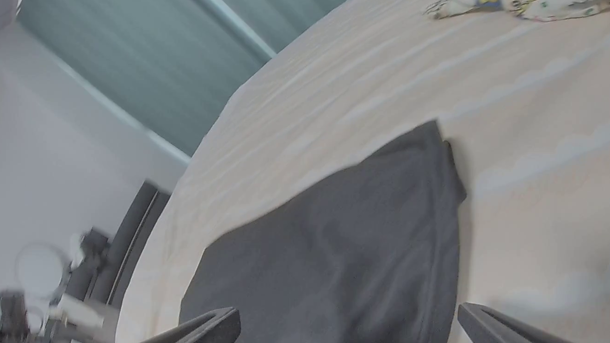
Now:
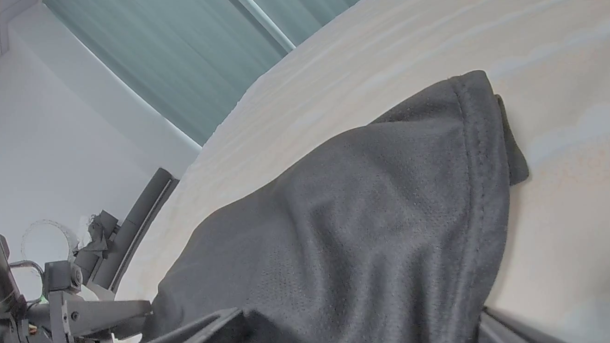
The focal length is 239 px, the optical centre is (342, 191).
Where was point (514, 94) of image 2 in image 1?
[468, 134]
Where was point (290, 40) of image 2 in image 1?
[268, 49]
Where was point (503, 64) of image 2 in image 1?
[462, 106]
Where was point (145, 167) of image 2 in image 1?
[131, 180]
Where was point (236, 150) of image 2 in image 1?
[230, 168]
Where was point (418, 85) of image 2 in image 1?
[394, 121]
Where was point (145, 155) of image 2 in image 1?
[130, 168]
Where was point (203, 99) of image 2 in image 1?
[185, 110]
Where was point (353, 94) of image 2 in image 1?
[339, 124]
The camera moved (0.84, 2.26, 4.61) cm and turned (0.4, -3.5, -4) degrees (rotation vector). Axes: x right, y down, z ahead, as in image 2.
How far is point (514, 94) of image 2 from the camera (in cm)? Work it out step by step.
Same point in image 1: (468, 134)
Lens distortion: too large to triangulate
Depth ≈ 11.4 cm
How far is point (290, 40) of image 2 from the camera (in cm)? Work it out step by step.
Same point in image 1: (268, 49)
Lens distortion: too large to triangulate
Depth ≈ 144.2 cm
